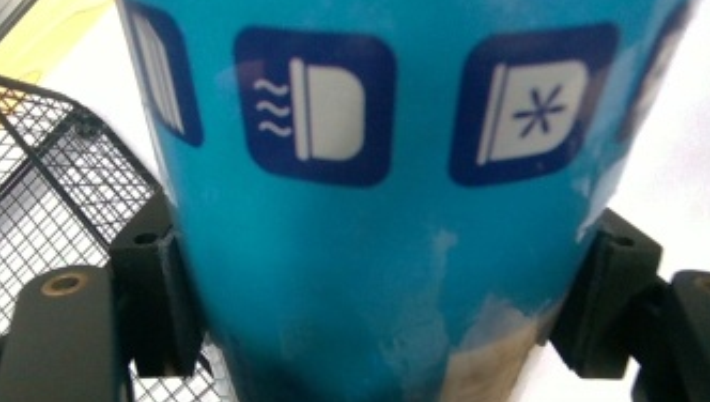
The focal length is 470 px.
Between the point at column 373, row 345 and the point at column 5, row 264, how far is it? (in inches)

About 14.1 inches apart.

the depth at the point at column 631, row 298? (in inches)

3.1 inches or so.

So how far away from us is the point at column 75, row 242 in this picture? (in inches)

The depth is 12.2 inches.

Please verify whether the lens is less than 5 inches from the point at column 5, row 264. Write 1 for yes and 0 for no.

0

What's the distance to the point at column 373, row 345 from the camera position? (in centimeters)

About 6.3 centimeters from the camera.

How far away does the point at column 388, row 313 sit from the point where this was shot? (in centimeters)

Roughly 6.0 centimeters from the viewpoint.

